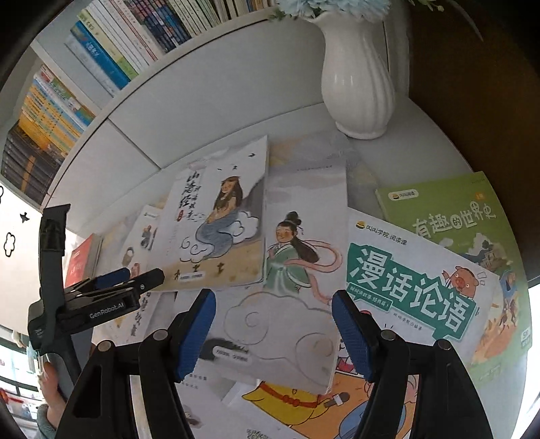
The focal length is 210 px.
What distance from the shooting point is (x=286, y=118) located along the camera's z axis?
307mm

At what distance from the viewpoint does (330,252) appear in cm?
17.4

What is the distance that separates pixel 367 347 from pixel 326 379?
0.088m

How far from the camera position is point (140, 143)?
0.295 meters

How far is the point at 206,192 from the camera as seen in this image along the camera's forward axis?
0.885ft

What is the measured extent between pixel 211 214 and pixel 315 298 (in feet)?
0.514

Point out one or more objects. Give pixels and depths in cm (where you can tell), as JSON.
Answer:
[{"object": "cloud", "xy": [281, 324], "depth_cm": 16.0}, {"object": "mermaid-cover book", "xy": [219, 219], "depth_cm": 23.5}, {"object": "green book", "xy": [455, 216]}, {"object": "white vase", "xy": [357, 84], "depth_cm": 16.8}, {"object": "teal-titled book", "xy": [415, 280]}]

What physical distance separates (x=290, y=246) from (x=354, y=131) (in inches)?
6.79

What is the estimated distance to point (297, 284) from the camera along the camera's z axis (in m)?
0.172

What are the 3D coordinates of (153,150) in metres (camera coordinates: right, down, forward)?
(-0.218, -0.158, 0.317)

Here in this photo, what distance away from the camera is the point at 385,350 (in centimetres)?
6.3

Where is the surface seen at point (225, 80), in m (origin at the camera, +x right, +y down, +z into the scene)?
(-0.064, -0.220, 0.229)

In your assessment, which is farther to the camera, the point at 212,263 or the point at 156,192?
the point at 156,192

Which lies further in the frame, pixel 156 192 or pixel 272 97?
pixel 156 192

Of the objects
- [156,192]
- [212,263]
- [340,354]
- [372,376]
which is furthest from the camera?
[156,192]

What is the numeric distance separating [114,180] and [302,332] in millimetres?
470

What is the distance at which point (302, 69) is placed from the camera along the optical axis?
0.721ft

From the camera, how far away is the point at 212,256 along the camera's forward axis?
21.3cm
